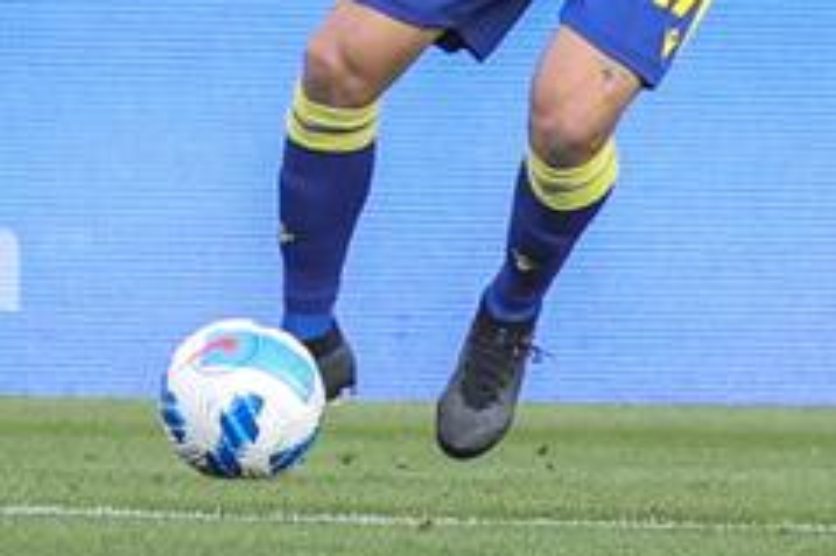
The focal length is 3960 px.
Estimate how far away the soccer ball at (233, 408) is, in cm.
658.6
